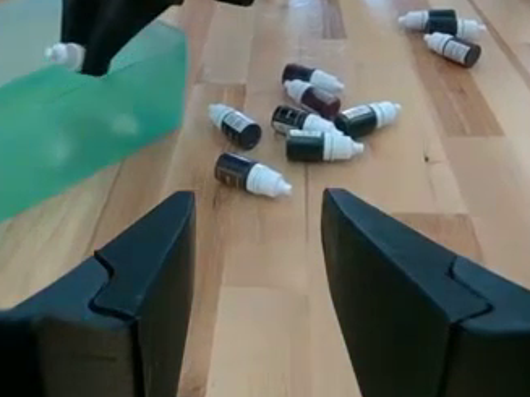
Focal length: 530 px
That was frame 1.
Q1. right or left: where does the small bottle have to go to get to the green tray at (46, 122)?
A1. Left.

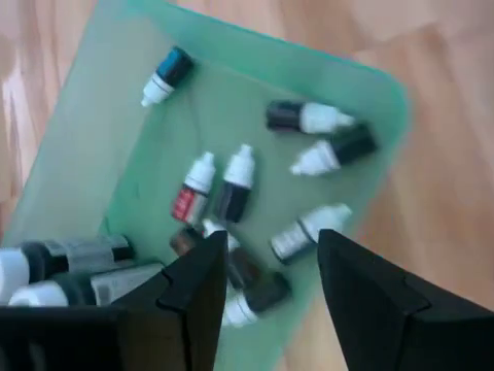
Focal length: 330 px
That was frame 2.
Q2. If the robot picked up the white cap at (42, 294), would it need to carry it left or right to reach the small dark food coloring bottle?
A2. Right.

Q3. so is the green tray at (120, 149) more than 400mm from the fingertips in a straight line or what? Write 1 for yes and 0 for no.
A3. 0

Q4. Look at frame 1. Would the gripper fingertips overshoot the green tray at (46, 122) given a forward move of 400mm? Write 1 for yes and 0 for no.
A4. 1

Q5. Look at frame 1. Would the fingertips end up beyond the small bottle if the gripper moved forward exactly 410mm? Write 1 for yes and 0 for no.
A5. 1

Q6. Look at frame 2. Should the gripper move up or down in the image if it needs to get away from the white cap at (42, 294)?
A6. Up.

